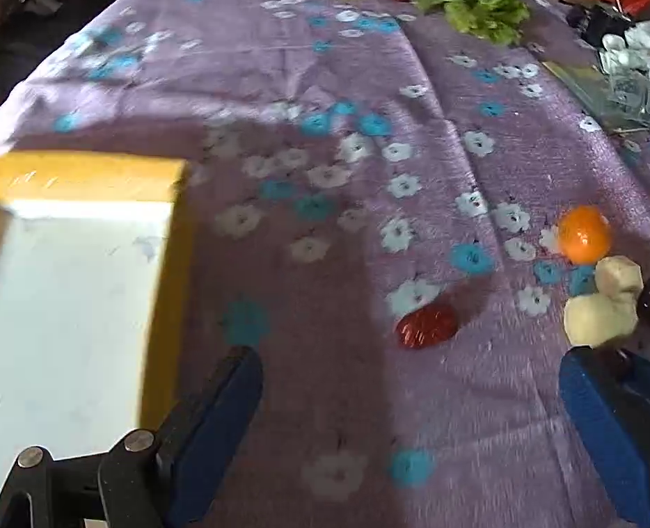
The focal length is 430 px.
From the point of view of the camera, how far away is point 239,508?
0.160 meters

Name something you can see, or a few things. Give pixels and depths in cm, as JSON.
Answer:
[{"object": "box", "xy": [165, 267], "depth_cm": 17.7}]

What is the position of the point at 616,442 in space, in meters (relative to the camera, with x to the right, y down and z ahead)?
(0.059, 0.039, 0.069)

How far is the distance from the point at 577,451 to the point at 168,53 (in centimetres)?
42.7

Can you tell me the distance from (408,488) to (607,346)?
12.4 cm

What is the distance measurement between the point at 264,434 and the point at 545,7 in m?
0.579

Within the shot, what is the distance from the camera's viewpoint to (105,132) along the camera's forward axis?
0.906ft

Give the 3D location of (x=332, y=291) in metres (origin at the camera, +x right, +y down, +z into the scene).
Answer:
(0.004, 0.014, 0.219)

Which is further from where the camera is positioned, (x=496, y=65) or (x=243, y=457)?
(x=496, y=65)

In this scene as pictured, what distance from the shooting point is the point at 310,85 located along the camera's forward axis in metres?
0.314

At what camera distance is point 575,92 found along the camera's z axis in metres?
0.322

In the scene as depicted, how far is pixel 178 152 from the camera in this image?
26.8cm

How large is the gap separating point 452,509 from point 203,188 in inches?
8.63

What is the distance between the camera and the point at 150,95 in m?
0.299

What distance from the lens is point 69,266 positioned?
0.213 meters

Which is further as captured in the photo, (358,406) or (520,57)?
(520,57)

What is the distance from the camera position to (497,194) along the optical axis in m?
0.257
